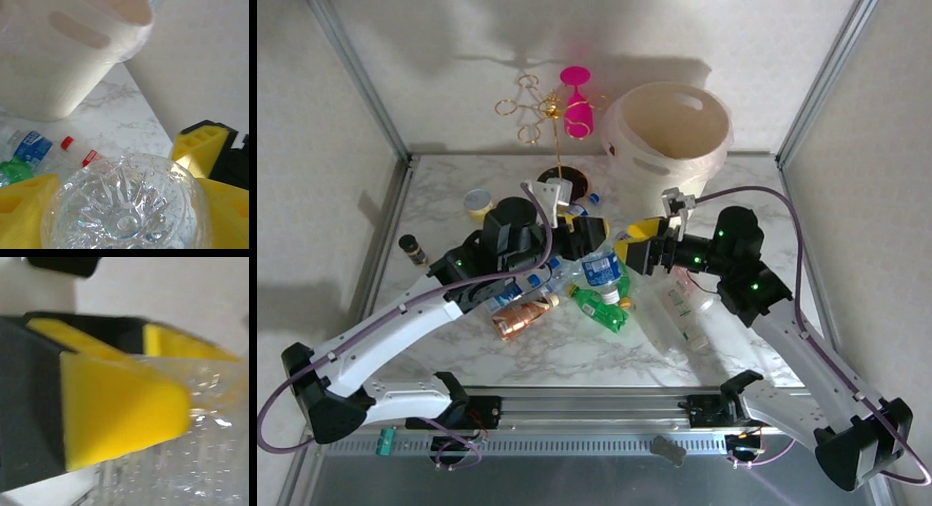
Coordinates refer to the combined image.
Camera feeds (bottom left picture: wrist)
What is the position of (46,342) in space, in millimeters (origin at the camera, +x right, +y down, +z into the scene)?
(-22, -11, 106)

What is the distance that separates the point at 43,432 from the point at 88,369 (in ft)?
0.08

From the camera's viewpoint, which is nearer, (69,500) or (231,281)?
(231,281)

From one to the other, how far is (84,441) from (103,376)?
19mm

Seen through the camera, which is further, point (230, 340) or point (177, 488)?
point (230, 340)

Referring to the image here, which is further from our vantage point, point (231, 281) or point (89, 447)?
point (231, 281)

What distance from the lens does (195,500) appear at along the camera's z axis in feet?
0.39

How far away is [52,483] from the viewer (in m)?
0.81

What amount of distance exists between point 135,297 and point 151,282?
0.04 metres

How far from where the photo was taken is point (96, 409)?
0.10 metres

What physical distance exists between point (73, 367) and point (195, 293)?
688 mm

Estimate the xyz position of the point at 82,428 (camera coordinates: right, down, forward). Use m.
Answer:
(-0.011, 0.013, 0.101)

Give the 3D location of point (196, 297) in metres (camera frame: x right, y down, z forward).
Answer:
(0.152, -0.175, 0.748)

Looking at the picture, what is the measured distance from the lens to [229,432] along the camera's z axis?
0.381 ft

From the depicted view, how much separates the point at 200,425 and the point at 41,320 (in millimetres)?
67

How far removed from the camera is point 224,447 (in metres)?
0.12

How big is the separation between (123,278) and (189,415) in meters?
0.64

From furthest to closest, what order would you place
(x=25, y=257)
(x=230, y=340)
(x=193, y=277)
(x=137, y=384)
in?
(x=230, y=340) → (x=193, y=277) → (x=25, y=257) → (x=137, y=384)

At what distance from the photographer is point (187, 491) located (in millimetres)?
119

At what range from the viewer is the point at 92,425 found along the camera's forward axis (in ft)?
0.33

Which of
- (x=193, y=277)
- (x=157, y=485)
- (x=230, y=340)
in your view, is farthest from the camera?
(x=230, y=340)

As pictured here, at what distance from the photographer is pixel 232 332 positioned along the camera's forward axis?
787 mm

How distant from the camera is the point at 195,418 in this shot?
4.46 inches
